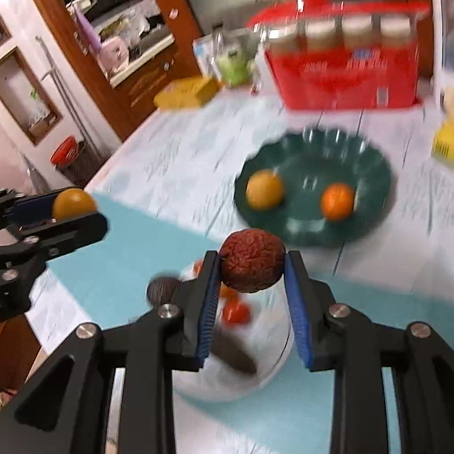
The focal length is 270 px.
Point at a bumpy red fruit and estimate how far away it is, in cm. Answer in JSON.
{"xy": [252, 253], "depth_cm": 11.4}
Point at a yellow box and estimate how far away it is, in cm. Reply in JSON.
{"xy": [184, 93], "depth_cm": 72.7}
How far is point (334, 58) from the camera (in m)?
0.43
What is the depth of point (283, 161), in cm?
46.9
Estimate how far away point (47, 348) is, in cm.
34.9
